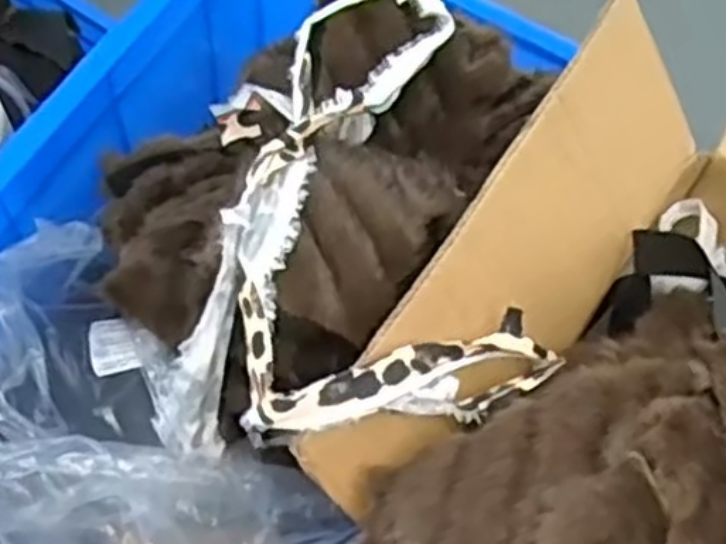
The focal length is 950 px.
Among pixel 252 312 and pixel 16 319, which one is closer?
pixel 252 312

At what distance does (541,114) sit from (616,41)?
84 mm

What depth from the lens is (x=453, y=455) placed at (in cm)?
46.1

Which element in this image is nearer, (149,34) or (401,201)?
(401,201)

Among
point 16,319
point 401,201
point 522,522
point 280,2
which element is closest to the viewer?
point 522,522

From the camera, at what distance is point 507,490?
0.436 metres

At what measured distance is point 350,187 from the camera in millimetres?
548

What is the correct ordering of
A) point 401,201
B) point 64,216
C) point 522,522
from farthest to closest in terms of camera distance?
point 64,216 → point 401,201 → point 522,522

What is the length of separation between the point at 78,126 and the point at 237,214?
216 millimetres

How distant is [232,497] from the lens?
56.1 centimetres

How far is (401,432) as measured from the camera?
18.87 inches

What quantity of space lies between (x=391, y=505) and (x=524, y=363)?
11.5cm

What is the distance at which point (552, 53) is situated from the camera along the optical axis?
676 millimetres

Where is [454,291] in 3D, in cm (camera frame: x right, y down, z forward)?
(4.7, 1.0, 48.9)

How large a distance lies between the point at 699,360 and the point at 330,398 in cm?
17.7

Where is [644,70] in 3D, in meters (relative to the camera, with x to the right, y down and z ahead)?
(0.178, -0.127, 0.601)

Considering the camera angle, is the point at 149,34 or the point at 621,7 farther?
the point at 149,34

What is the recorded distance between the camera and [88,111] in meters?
0.657

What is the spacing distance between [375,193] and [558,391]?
6.19 inches

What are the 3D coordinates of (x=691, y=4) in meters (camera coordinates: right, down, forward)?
(0.613, -0.498, 1.776)

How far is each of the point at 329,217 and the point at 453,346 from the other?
0.344 ft

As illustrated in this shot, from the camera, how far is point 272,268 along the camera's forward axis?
493mm

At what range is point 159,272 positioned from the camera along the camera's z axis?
2.140ft
